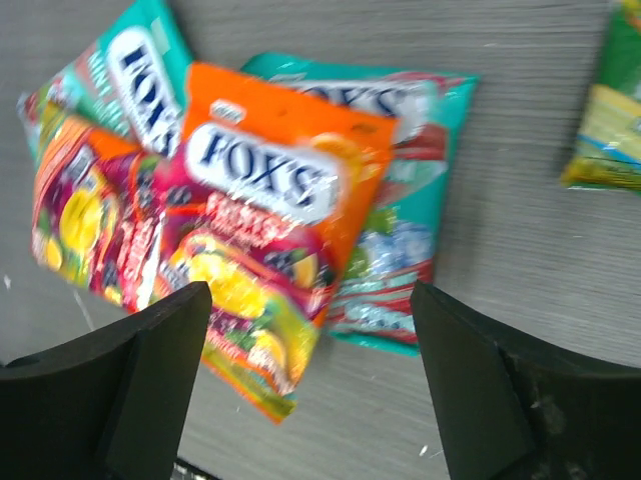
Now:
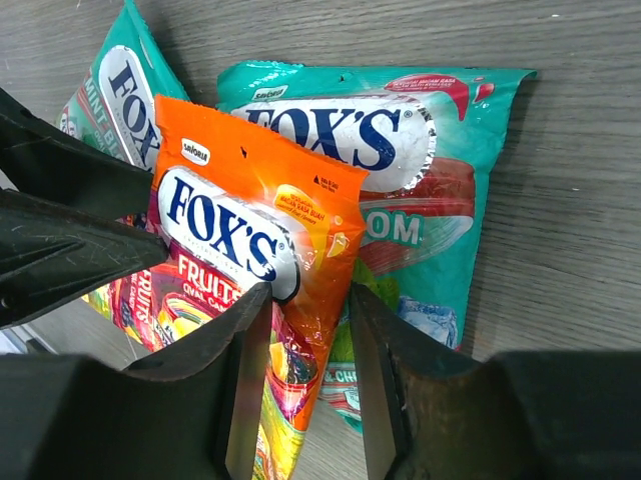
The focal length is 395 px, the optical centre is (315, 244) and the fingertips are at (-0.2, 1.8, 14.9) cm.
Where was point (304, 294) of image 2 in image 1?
[337, 211]
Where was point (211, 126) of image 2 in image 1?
[250, 90]
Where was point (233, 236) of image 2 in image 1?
[274, 173]
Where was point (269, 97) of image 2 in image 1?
[289, 80]
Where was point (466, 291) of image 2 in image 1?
[438, 217]
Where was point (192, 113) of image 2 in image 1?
[230, 79]
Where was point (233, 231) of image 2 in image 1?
[275, 169]
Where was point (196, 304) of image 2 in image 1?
[222, 237]
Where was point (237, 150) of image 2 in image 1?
[276, 109]
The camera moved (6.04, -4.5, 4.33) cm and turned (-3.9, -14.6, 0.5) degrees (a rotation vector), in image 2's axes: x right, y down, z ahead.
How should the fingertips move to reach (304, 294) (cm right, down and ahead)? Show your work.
Same point in image 1: (337, 211)
Lens distortion: small
Corrected for the turn = (337, 211) rotated by (3.9, 14.6, -0.5) degrees = (442, 181)
Disparity in x = 442 - 304 = 138 px
Pixels from centre = 442 - 315 = 127 px
Depth = (focal length * move right - pixels from centre * move ahead) / disparity = (395 * 6.04 - 127 * 4.33) / 138 = (2385.8 - 549.91) / 138 = 1835.89 / 138 = 13.3 cm
Right of the camera = (x - centre x) * depth / focal length = (304 - 315) * 13.3 / 395 = -0.4 cm
Down from the camera = (y - centre y) * depth / focal length = (294 - 244) * 13.3 / 395 = 1.7 cm
From the fingertips = (right, down, depth) - fingertips = (-0.4, 1.7, 13.3) - (-0.2, 1.8, 14.9) = (-0.2, -0.1, -1.6) cm
Would closing now pinch that exact spot? maybe
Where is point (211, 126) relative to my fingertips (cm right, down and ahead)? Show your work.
Same point in image 1: (250, 90)
Lens distortion: small
Corrected for the turn = (250, 90) rotated by (3.9, 14.6, -0.5) degrees = (349, 60)
Disparity in x = 349 - 211 = 138 px
Pixels from centre = 349 - 315 = 34 px
Depth = (focal length * move right - pixels from centre * move ahead) / disparity = (395 * 6.04 - 34 * 4.33) / 138 = (2385.8 - 147.22) / 138 = 2238.58 / 138 = 16.2 cm
Right of the camera = (x - centre x) * depth / focal length = (211 - 315) * 16.2 / 395 = -4.3 cm
Down from the camera = (y - centre y) * depth / focal length = (126 - 244) * 16.2 / 395 = -4.8 cm
From the fingertips = (right, down, depth) - fingertips = (-4.3, -4.8, 16.2) - (-0.2, 1.8, 14.9) = (-4.1, -6.6, 1.3) cm
Would closing now pinch that exact spot? no
